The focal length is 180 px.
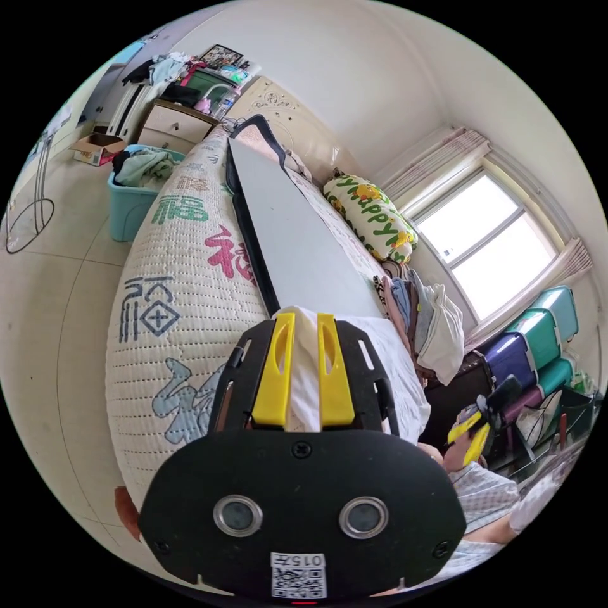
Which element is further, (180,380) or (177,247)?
(177,247)

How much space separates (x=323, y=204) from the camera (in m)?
1.269

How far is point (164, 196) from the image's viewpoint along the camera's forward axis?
0.738 feet

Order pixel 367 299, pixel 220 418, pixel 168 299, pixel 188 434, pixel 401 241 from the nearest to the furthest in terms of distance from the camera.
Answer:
pixel 220 418 → pixel 188 434 → pixel 168 299 → pixel 367 299 → pixel 401 241

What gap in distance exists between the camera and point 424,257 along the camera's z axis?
1.675 m

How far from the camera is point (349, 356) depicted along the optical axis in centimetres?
8.6

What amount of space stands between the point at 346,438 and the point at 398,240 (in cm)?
169.3

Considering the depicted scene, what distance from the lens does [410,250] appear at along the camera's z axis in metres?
1.477

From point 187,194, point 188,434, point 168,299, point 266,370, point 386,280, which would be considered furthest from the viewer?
point 386,280

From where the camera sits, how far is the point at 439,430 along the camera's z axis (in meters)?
0.915

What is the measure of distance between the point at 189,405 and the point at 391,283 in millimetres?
837

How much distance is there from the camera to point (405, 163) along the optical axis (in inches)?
67.04

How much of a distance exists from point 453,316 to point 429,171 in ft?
7.069

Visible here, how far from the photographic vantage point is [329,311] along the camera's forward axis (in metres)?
0.330

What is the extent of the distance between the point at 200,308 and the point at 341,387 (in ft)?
0.528

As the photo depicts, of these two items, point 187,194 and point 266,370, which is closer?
point 266,370

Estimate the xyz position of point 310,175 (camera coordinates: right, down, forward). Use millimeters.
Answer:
(38, -1370, 1508)

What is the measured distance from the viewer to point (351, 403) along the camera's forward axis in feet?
0.214

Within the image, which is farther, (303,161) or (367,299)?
(303,161)

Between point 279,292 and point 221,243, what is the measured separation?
118mm

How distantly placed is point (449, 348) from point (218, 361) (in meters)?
0.796

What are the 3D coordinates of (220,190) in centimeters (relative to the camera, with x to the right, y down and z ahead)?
(-20.6, -28.4, 33.4)

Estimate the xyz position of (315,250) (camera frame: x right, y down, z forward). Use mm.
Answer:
(22, -161, 461)
